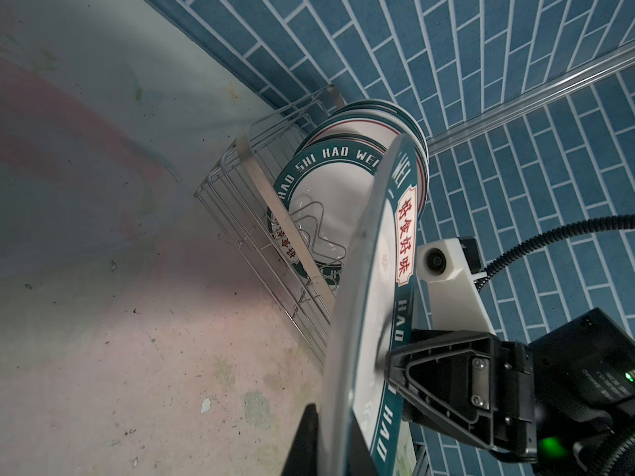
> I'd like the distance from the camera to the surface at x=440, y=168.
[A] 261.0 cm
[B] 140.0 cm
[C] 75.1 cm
C
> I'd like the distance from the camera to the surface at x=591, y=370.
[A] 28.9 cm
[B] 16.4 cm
B
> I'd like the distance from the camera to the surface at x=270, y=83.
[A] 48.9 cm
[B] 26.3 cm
A
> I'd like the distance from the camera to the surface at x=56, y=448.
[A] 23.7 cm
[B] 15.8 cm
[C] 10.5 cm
B
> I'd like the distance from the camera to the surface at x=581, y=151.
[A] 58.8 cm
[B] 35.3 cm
A
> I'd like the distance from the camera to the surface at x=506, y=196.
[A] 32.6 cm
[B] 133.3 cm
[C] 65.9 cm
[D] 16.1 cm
C
